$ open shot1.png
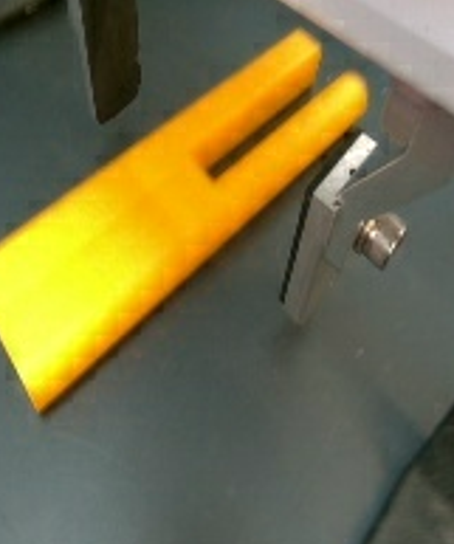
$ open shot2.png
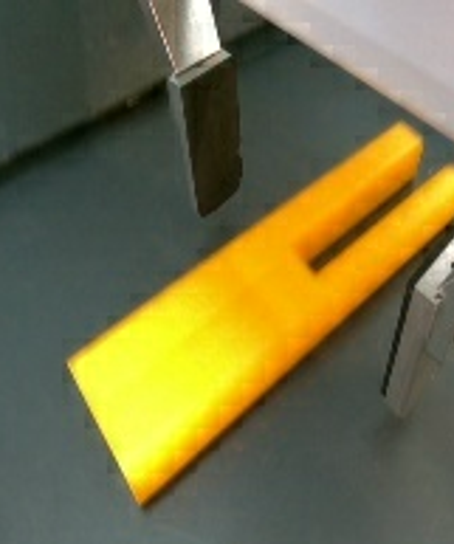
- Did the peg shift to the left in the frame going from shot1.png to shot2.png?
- no
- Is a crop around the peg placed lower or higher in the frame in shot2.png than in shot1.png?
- lower
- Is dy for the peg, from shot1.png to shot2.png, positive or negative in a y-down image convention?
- positive
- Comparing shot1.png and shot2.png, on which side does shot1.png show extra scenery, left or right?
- right
